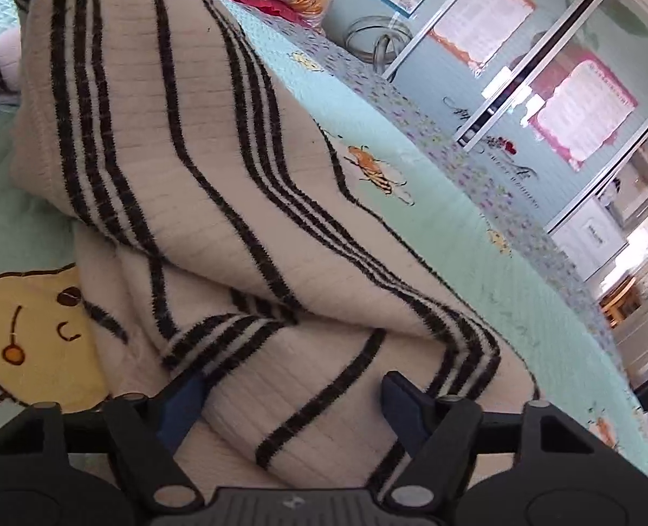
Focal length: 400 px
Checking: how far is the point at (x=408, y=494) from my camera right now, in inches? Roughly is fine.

Maybe 2 inches.

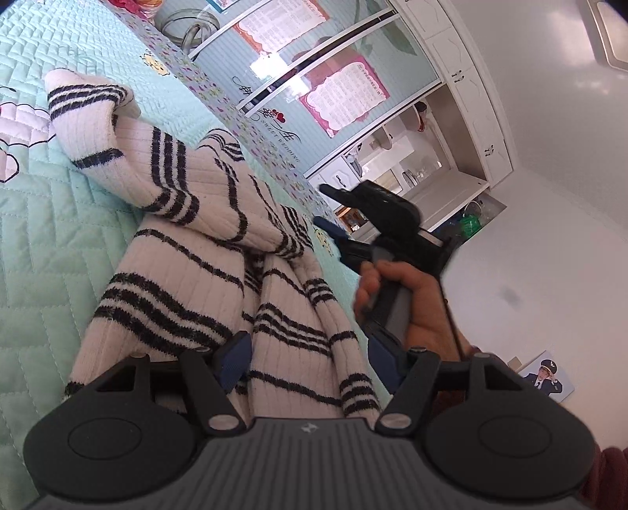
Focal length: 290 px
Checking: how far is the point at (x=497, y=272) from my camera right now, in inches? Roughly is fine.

Maybe 83 inches.

